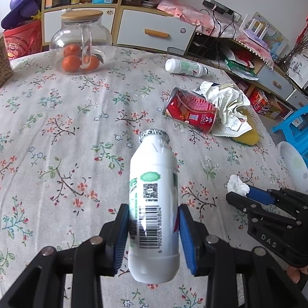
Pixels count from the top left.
**Question:** Give me the range from the camera to the floral tablecloth at [52, 149].
**Answer:** ~0.182 m

**Question:** Does the white plastic bottle at [153, 203] measure less than 0.06 m from side to side? Return a boolean.
**Answer:** True

**Question:** how far away is the white plastic bottle at [153, 203] from the camera in this shot
**Answer:** ~0.105 m

**Question:** What's the straight distance from the white plastic bottle at [153, 203] over to the floral tablecloth at [52, 149]?
**Answer:** ~0.157 m

